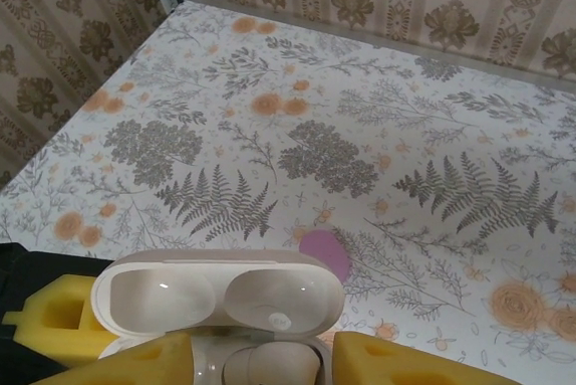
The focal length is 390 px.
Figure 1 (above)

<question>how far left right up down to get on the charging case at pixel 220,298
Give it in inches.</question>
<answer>Left 0.4 inches, then up 0.5 inches</answer>
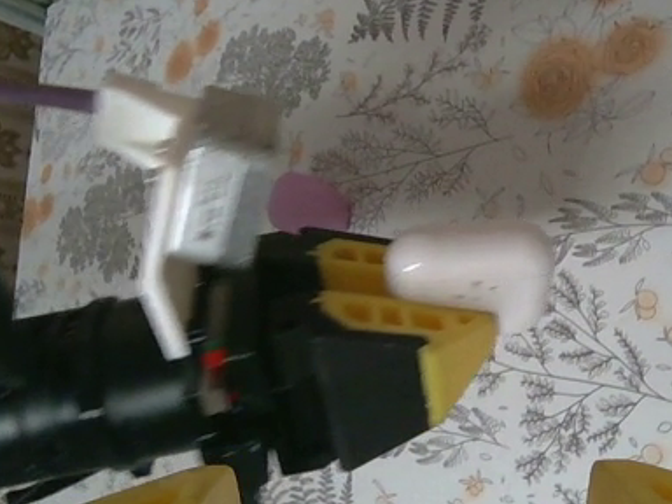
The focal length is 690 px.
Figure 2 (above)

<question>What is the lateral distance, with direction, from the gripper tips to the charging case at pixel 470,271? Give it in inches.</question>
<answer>Right 0.8 inches</answer>
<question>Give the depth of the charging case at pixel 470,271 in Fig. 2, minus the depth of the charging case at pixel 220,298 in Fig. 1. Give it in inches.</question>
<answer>5.2 inches</answer>
